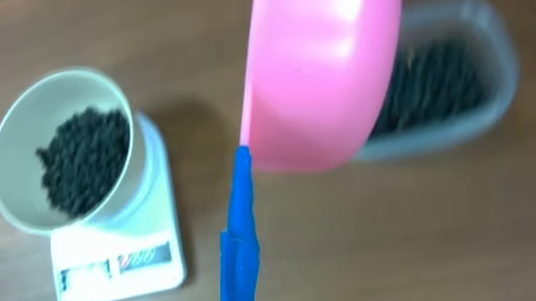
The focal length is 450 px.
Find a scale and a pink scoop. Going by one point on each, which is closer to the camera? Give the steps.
Scale: at (116, 257), depth ≈ 48.3 cm
Pink scoop: at (326, 8), depth ≈ 9.1 cm
Depths: 9.1 < 48.3
Closer to the camera: pink scoop
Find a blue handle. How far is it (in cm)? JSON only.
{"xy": [241, 249], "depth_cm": 7.1}
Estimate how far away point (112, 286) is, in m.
0.48
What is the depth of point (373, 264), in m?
0.42
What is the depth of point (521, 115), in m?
0.41
